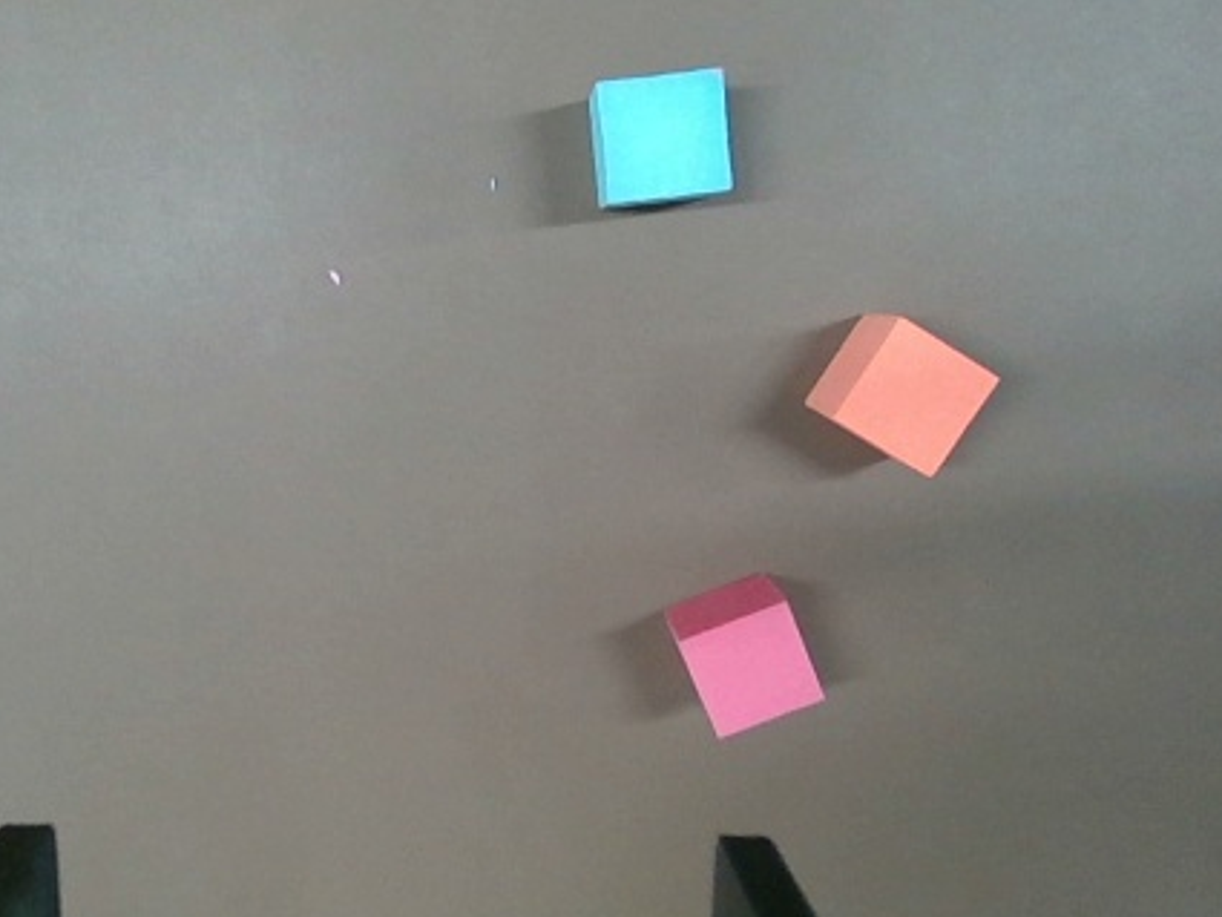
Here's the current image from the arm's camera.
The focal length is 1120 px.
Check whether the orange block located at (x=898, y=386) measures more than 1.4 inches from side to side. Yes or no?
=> Yes
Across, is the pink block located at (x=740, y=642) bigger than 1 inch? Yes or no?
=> Yes
